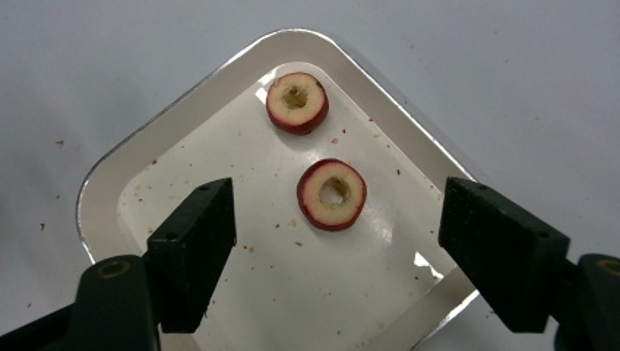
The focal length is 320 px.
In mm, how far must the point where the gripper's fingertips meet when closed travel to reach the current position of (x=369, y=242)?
44

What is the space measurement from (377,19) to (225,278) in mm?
158

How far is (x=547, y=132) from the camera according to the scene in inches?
5.93

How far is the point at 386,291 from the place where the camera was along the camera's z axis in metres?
0.138

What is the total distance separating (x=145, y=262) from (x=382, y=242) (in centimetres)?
10.3

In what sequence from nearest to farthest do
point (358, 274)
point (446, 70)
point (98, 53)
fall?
point (358, 274) < point (446, 70) < point (98, 53)

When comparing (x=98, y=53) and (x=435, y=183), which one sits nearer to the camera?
(x=435, y=183)

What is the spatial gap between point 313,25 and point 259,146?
0.257 ft

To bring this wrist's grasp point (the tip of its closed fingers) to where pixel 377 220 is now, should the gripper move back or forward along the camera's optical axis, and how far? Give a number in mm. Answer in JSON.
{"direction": "forward", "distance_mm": 34}

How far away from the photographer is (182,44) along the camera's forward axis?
0.616 feet

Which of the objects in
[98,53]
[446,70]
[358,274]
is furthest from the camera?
[98,53]

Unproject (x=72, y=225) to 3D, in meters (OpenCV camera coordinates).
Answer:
(-0.125, 0.027, 0.166)

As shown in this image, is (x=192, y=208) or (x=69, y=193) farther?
(x=69, y=193)

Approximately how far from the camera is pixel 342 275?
0.466 ft

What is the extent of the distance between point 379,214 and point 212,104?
10.2cm

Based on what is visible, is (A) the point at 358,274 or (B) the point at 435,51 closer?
(A) the point at 358,274

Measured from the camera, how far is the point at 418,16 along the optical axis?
0.174m

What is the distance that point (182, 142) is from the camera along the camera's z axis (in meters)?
0.168

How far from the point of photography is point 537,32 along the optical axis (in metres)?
0.164

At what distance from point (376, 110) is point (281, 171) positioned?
0.055 metres

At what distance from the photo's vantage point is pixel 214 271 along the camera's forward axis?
8.4 centimetres

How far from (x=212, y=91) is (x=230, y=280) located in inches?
3.69

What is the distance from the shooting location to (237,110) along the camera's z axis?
0.555 ft

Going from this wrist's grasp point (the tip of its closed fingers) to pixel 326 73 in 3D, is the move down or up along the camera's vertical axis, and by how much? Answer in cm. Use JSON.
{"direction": "up", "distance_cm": 6.0}

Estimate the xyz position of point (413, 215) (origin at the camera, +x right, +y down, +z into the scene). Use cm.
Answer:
(4.7, 1.9, 14.5)

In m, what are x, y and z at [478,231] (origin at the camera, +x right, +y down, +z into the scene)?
(0.043, 0.014, 0.080)

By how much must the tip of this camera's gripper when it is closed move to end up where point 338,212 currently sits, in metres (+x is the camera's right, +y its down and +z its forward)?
(0.003, 0.009, 0.018)
